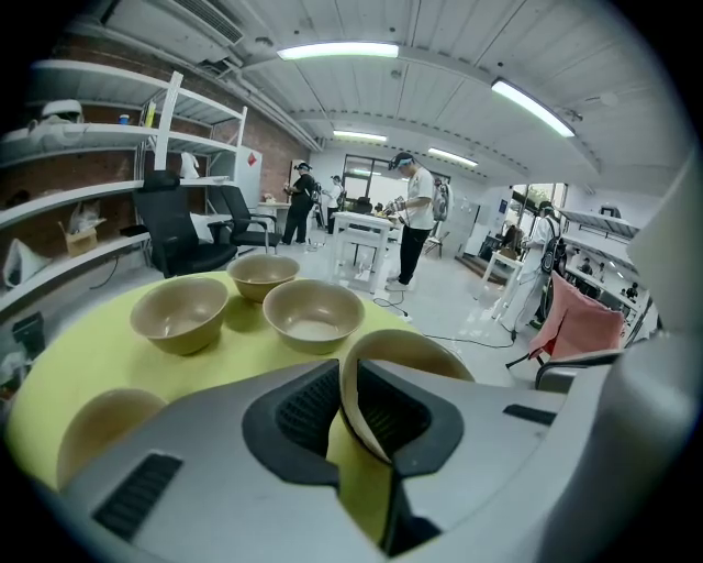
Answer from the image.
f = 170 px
- Distance of the point at (461,141) from the lens? Tell me briefly.
- Maybe 2.7 m.
- Tell me which of the point at (320,264) and the point at (443,163) is more distant from the lens. Tell me briefly.
- Probably the point at (443,163).
- What's the straight distance from the point at (461,141) over to the point at (364,159)? Answer in a sentence.
- I'd say 2.9 m.
- At what distance from the camera does the point at (330,145) appear? Tell me briefly.
- About 4.5 m from the camera.
- distance camera the point at (364,159)
Tell me briefly.
- Depth: 4.6 m.
- what is distance of the point at (275,133) to the camera
Tell me briefly.
- Around 2.8 m.
